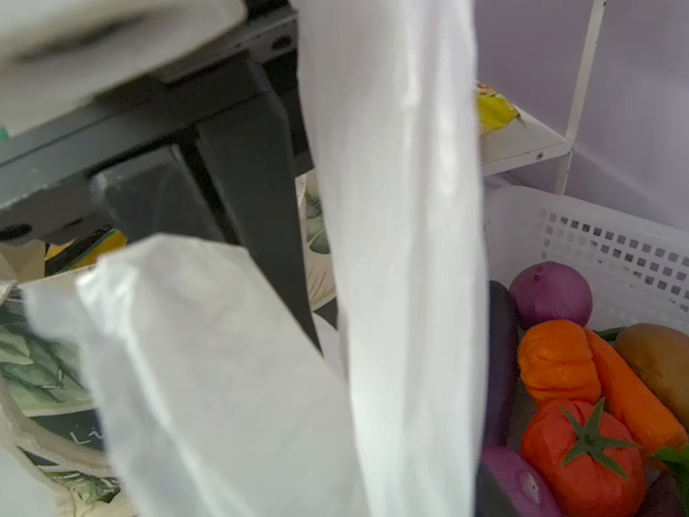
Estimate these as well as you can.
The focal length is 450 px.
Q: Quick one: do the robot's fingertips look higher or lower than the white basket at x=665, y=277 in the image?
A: Lower
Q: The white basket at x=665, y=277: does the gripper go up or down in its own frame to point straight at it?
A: Down
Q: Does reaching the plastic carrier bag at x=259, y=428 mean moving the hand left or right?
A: Left
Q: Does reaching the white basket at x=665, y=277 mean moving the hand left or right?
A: Right
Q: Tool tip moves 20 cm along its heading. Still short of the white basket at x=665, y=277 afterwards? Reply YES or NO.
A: YES
